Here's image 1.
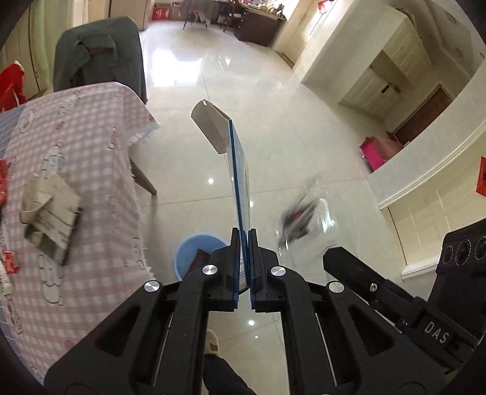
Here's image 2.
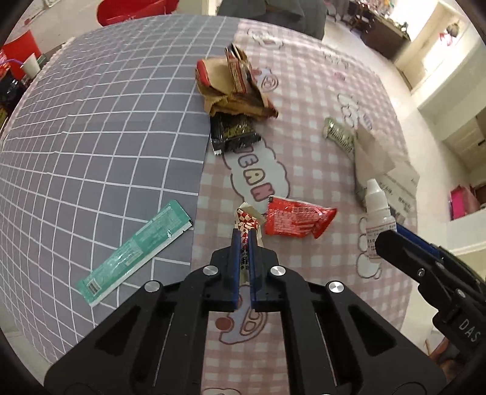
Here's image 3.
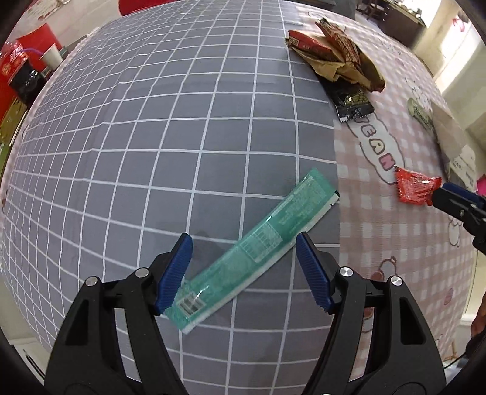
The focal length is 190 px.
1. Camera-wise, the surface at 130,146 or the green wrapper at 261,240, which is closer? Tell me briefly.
The green wrapper at 261,240 sits closer.
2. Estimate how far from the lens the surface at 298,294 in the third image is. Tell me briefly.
Roughly 12.2 centimetres from the viewpoint.
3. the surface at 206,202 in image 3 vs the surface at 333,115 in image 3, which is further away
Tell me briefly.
The surface at 333,115 in image 3 sits farther back.
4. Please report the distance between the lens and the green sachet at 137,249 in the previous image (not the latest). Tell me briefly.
Roughly 15.2 centimetres from the viewpoint.
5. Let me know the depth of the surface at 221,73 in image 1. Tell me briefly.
Around 183.8 centimetres.
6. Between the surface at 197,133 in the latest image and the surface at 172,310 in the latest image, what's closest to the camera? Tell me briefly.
The surface at 172,310 in the latest image, I think.
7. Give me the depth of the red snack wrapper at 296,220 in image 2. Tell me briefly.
Approximately 17.8 centimetres.
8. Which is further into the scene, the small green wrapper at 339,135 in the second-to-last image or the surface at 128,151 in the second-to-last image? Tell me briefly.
My answer is the small green wrapper at 339,135 in the second-to-last image.
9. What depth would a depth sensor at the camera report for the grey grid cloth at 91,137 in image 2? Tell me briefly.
18.3 centimetres from the camera.
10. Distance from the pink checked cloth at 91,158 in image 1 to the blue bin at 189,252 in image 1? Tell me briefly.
That's roughly 63.3 centimetres.
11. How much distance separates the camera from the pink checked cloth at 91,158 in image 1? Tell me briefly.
I'd say 24.2 centimetres.
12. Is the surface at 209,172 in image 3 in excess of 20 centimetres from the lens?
no
